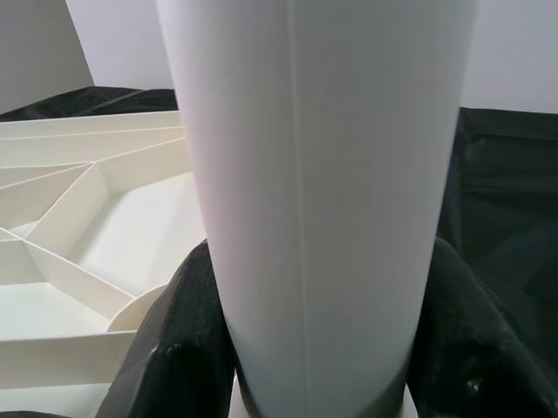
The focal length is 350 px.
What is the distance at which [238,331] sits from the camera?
0.061 meters

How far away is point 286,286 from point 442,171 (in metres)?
0.030

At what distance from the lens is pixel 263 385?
6.3 cm

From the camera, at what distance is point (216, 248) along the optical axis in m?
0.057

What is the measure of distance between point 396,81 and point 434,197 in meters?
0.020

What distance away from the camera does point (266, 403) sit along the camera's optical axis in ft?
0.214

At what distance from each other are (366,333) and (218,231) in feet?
0.092

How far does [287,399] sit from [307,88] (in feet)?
0.171

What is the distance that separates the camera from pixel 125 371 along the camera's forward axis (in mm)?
56

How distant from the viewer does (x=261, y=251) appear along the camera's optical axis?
0.052m

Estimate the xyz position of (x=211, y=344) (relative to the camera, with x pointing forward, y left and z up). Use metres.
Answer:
(0.057, 0.011, -0.023)

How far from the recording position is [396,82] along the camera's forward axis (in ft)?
0.149

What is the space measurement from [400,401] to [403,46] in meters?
0.062

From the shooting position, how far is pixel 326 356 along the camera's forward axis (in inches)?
2.22

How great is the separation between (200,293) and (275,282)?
0.016 meters

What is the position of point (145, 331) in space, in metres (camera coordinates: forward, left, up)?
(0.060, 0.023, -0.021)

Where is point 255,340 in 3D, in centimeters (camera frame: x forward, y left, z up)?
(5.9, 0.4, -2.3)

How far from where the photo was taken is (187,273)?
0.066 metres
